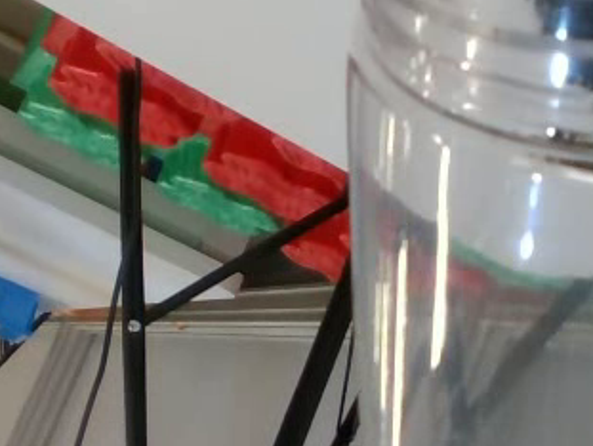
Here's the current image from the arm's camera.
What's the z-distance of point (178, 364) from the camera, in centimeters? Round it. Depth: 217 centimeters.
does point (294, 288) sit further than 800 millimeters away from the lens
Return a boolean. True
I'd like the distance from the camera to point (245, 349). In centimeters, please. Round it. 192 centimeters or so.
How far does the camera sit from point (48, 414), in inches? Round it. Roughly 113 inches from the viewpoint.
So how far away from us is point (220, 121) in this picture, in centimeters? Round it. About 98 centimeters.
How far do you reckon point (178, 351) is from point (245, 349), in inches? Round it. About 12 inches apart.
